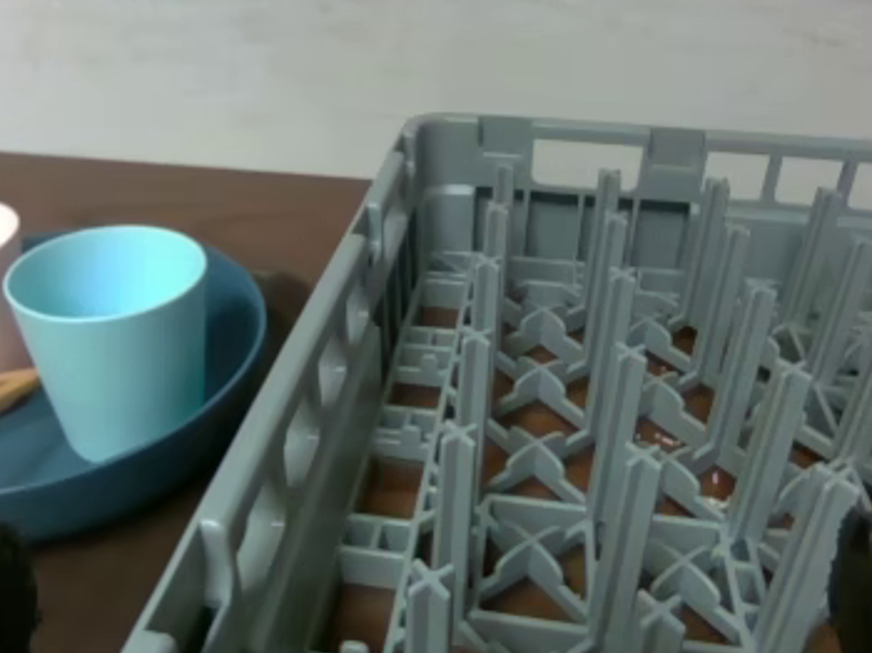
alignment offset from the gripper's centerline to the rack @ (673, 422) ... right by 0.115 m; down by 0.134 m
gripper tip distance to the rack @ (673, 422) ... 0.296 m
